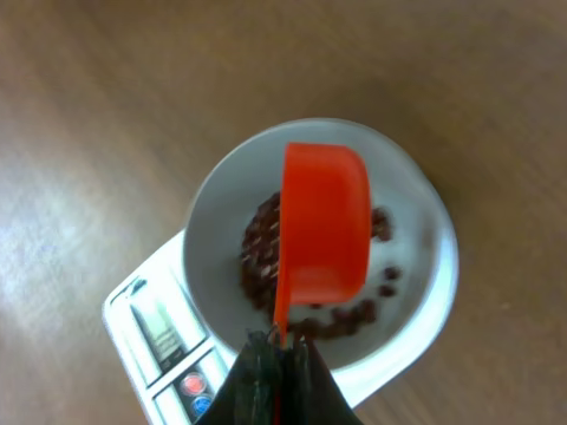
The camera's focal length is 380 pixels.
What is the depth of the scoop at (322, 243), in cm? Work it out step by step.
Physical size: about 2.7 cm
Edge pixels: (281, 241), (369, 246)
Size in pixels = sqrt((369 - 281)^2 + (246 - 241)^2) = 88 px
Depth = focal length * physical size / size in pixels = 380 * 2.7 / 88 = 11.7 cm
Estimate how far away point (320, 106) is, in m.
0.300
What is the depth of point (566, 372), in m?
0.206
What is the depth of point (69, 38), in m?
0.410
